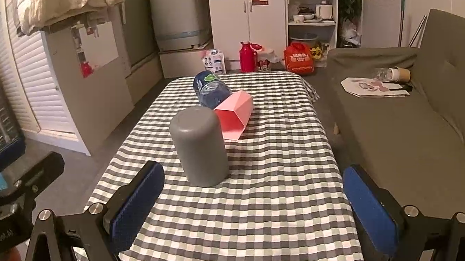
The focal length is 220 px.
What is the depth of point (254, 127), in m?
0.415
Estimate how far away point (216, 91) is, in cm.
45.0
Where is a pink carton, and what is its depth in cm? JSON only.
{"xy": [234, 111], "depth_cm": 35.7}
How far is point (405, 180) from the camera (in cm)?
47.6
